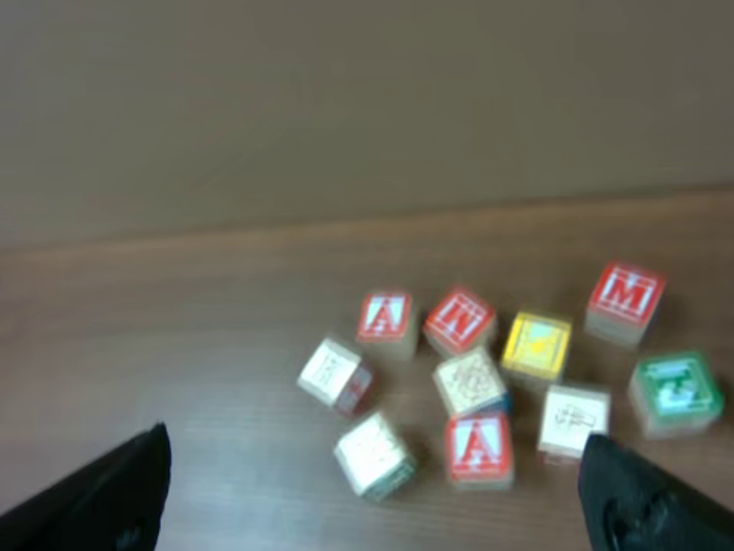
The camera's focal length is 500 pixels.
The yellow cube at column 537, row 346 lies to the gripper's right.
The red-lettered cube at column 459, row 328 lies to the gripper's right.
